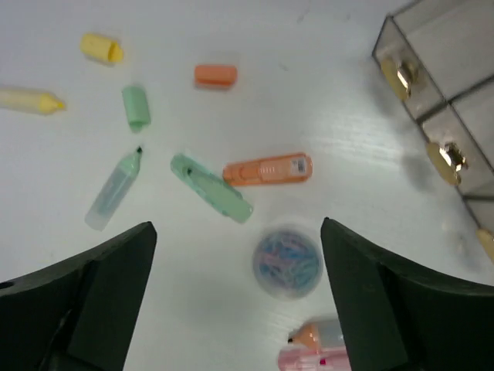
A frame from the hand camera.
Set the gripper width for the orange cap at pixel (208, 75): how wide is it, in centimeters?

2.0 cm

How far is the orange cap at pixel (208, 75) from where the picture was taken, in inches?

11.7 in

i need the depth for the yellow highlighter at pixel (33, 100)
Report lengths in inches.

13.4 in

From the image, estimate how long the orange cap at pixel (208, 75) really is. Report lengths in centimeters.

4.1 cm

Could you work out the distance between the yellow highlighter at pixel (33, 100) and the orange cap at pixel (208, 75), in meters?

0.209 m

